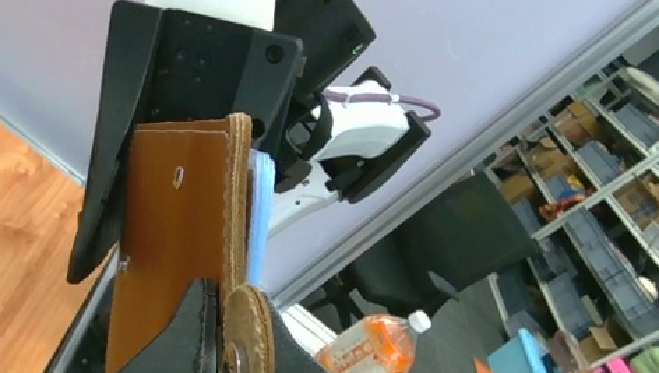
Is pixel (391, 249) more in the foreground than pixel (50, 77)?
nope
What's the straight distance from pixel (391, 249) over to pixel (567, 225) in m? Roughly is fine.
3.1
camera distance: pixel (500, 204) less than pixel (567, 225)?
yep
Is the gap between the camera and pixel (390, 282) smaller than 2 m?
nope
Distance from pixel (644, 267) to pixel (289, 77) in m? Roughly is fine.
5.1
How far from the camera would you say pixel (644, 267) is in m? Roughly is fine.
4.8
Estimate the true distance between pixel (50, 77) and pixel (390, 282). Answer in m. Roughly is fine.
2.0
